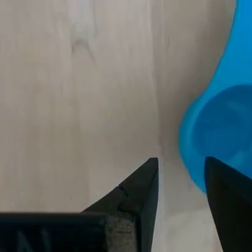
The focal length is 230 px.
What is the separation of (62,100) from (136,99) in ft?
0.140

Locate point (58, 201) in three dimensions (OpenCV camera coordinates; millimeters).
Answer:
(-40, 46, 144)

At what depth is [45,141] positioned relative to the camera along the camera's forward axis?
13.9 centimetres

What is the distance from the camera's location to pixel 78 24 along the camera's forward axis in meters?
0.132

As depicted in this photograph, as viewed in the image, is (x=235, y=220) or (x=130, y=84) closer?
(x=235, y=220)

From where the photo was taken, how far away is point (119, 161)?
5.63 inches

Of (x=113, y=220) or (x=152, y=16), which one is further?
(x=152, y=16)

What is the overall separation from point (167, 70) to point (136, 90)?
2.3 cm

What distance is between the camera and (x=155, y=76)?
138mm

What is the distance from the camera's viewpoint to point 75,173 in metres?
0.143

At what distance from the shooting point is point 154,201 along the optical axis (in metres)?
0.085

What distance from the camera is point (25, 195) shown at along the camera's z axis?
5.61 inches

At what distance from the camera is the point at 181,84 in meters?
0.139

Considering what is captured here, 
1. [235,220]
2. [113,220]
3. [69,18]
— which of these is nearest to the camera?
[113,220]

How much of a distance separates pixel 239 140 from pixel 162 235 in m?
0.082

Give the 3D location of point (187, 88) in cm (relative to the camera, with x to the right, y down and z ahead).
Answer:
(3.9, -2.4, 13.9)

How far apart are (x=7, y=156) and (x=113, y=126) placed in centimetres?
6.2

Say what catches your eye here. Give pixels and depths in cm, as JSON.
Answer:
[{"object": "light blue cup", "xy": [249, 133], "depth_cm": 12.8}]
